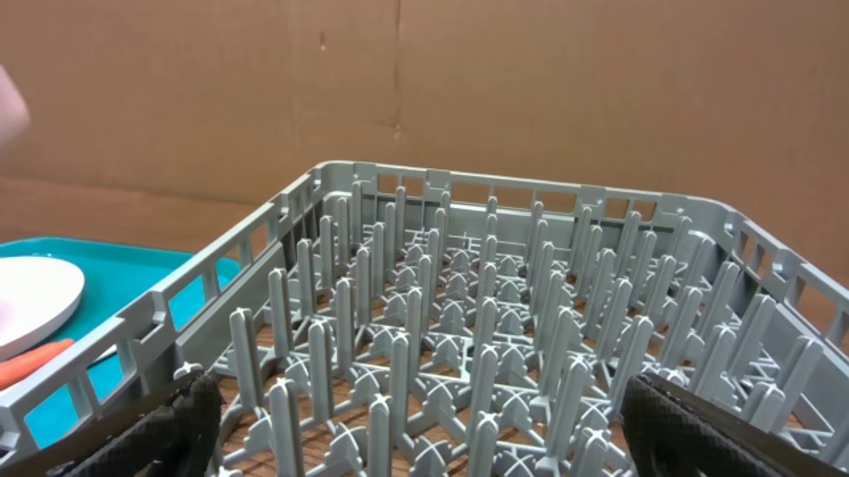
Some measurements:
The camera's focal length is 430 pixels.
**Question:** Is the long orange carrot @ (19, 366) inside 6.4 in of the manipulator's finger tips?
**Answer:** nope

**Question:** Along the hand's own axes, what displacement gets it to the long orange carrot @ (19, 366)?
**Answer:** left 11.6 in, then down 5.7 in, then forward 6.7 in

